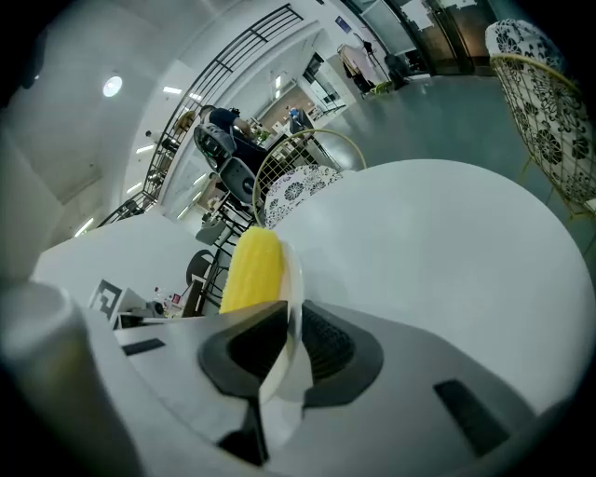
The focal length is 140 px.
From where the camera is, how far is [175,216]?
4.402m

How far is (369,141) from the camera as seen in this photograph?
1.695 meters

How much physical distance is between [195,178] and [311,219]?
5387mm

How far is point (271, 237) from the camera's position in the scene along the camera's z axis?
0.139m

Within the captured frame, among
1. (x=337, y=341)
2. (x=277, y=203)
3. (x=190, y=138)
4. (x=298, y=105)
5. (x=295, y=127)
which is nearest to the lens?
(x=337, y=341)

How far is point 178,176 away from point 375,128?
5.530 metres

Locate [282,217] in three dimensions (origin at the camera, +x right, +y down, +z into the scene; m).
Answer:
(-0.070, -0.084, 0.652)

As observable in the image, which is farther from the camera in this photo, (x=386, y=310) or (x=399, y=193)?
(x=399, y=193)

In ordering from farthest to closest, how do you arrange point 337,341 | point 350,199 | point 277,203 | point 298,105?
1. point 298,105
2. point 277,203
3. point 350,199
4. point 337,341

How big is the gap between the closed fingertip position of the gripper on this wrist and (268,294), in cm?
2.5

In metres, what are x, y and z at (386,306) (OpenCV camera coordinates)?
(0.077, 0.061, 0.104)

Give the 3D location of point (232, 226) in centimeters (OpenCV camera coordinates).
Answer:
(-95.5, -12.7, 195.6)

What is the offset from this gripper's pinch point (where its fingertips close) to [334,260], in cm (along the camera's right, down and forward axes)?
(5.3, -2.2, 6.2)

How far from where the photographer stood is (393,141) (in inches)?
54.17

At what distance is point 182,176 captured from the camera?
371.9 centimetres

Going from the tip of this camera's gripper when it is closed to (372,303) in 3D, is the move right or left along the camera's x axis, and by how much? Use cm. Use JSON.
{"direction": "right", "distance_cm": 7.6}

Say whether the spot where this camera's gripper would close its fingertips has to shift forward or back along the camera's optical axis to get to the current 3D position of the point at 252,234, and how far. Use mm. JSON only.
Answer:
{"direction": "forward", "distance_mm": 30}

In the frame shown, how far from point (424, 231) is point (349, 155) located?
2182 millimetres

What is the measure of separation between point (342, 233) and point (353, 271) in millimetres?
55

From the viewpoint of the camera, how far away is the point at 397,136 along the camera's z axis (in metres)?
1.366

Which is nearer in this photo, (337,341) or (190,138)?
(337,341)

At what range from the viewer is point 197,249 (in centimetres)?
293.8

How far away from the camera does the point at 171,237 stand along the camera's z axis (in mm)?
2578

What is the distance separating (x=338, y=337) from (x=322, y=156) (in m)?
2.293

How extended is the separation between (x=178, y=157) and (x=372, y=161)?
5.128 meters

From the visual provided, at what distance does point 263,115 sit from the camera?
434.3cm

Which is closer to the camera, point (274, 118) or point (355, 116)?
point (355, 116)
